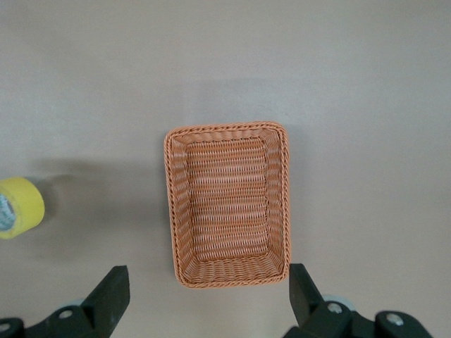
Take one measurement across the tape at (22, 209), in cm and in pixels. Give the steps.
Physical size ≈ 11.2 cm
Edges: (22, 177), (22, 232)
Apparent size = 232 − 177 = 55 px
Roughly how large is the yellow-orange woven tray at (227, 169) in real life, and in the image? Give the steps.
Physical size ≈ 34.1 cm
Edges: (224, 124), (234, 285)
Apparent size = √((234 − 224)² + (285 − 124)²) = 161 px
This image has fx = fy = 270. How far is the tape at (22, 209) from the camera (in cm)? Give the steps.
Depth = focal length × physical size ÷ apparent size = 270 × 11.2 ÷ 55 = 55.0 cm
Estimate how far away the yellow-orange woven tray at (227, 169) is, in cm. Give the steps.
Depth = focal length × physical size ÷ apparent size = 270 × 34.1 ÷ 161 = 57.2 cm
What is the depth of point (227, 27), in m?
0.56
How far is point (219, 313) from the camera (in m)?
0.65
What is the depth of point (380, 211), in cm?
61.6
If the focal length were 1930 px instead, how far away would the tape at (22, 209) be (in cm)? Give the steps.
Depth = focal length × physical size ÷ apparent size = 1930 × 11.2 ÷ 55 = 393.0 cm
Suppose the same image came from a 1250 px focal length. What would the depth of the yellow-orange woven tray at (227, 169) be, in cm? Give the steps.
Depth = focal length × physical size ÷ apparent size = 1250 × 34.1 ÷ 161 = 264.8 cm
